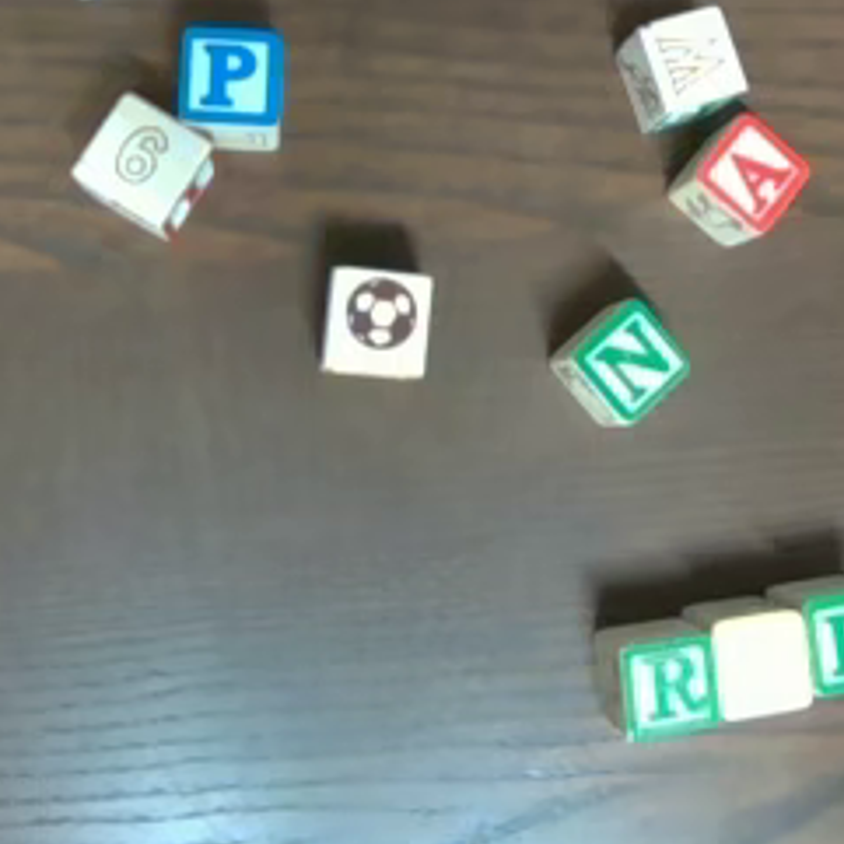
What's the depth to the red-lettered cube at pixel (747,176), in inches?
14in.
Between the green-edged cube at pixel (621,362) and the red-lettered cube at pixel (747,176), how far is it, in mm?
74mm.
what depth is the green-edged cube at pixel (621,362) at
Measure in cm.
35cm.
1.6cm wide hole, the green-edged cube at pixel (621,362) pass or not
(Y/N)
N.
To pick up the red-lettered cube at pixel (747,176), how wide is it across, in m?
0.04m.
